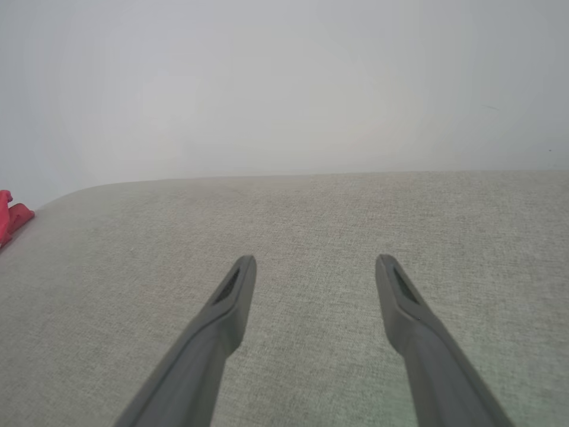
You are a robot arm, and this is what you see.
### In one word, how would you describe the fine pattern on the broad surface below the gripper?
Speckled

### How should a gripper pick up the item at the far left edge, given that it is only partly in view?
Move the camera left to see all of it first, then grasp it gently.

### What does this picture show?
Two dark gripper fingers reach over a mostly empty, greyish speckled surface with a plain pale background behind it and a bit of something red at the left edge.

### Distance between the pale wall at x=310, y=77 and the spot at x=422, y=283 please
Tell me briefly.
The distance is about 36.4 centimeters.

### Taking depth into account, what's the distance between the spot at x=456, y=276 and the spot at x=404, y=172? Tell me briefly.
Roughly 14.9 centimeters.

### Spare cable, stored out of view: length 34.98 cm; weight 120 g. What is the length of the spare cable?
34.98 cm

